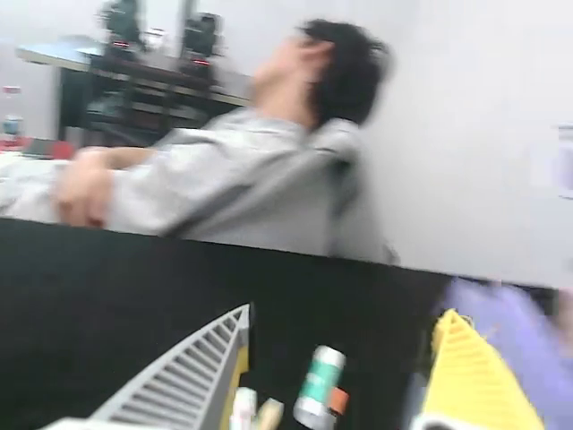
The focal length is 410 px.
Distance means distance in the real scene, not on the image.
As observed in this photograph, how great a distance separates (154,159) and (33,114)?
2169 millimetres

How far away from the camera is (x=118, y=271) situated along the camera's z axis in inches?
17.83

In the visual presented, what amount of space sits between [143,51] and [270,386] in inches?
53.45

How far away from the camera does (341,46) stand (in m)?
0.763

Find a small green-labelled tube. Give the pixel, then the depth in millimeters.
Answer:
(318, 390), 362 millimeters

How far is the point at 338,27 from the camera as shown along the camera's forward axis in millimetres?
776

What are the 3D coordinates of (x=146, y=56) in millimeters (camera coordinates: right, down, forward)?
(-453, -536, 1427)

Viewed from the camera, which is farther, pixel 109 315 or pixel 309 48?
pixel 309 48

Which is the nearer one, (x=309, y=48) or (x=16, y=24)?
(x=309, y=48)

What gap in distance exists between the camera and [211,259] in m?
0.510

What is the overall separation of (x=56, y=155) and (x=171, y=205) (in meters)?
1.238

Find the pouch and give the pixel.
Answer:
[501,304]

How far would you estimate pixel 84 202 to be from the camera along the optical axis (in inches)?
26.57

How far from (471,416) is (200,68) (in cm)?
139.5

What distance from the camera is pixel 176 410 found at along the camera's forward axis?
80 mm

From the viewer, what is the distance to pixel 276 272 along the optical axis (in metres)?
0.515

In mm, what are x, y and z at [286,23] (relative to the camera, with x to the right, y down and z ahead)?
(54, -1029, 2253)

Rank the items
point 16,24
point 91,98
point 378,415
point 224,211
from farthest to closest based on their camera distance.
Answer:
point 16,24 > point 91,98 > point 224,211 > point 378,415

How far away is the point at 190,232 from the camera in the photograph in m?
0.614
